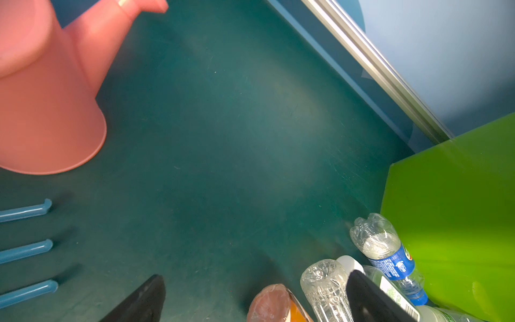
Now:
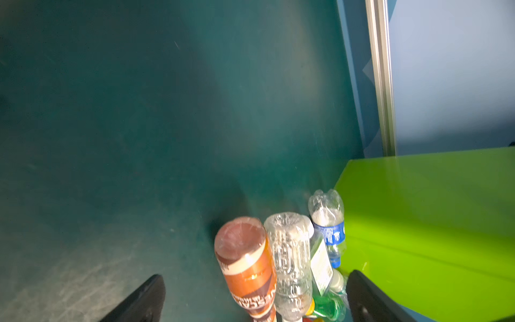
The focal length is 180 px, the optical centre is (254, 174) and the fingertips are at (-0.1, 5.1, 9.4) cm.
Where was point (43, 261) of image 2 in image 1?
out of view
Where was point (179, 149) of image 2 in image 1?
[197, 243]
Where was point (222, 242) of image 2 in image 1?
[254, 320]
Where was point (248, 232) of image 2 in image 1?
[275, 302]
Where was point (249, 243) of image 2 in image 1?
[278, 314]
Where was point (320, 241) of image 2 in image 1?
[379, 279]
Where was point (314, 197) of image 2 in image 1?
[355, 227]
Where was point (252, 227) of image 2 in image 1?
[278, 295]
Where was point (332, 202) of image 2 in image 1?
[376, 229]
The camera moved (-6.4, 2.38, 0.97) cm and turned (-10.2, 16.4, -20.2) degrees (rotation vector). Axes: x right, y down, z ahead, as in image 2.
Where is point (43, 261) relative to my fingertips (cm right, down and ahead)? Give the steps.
Match in image 1: out of view, so can't triangulate
Estimated depth ≈ 11.7 cm
Right of the camera ≈ -13.8 cm
Down from the camera ≈ 5.3 cm
From the fingertips = (right, down, depth) − fingertips = (-13.8, 5.3, 11.7) − (-0.1, 5.1, 9.4) = (-13.7, 0.2, 2.3) cm
Between the fingers? no
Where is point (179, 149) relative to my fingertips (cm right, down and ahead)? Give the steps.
Match in image 1: (197, 243)
Lens distortion: small
Without the rotation = (197, 243) rotated by (10.2, -16.4, 20.2) degrees = (119, 181)
Shift in x = 119 − 179 = -60 px
Pixels from centre = 119 − 254 = -135 px
Depth = (focal length × move right − pixels from centre × move ahead) ÷ shift = (180 × (-6.4) − (-135) × 0.97) ÷ (-60) = (-1152 − (-130.95)) ÷ (-60) = -1021.05 ÷ (-60) = 17.0 cm
Right of the camera ≈ -7.1 cm
Down from the camera ≈ -2.2 cm
From the fingertips = (right, down, depth) − fingertips = (-7.1, -2.2, 17.0) − (-0.1, 5.1, 9.4) = (-7.0, -7.3, 7.6) cm
Between the fingers? no
